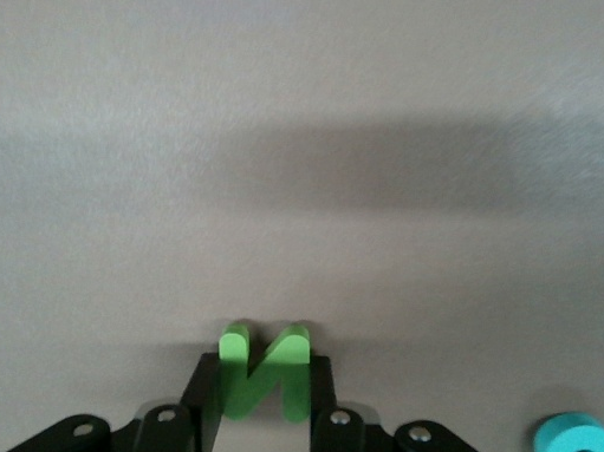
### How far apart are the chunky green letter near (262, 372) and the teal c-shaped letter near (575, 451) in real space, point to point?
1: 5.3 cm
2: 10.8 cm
2

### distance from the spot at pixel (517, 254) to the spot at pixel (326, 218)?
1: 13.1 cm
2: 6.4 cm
2

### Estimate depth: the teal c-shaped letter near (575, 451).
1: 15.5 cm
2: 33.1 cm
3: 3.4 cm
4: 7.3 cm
1

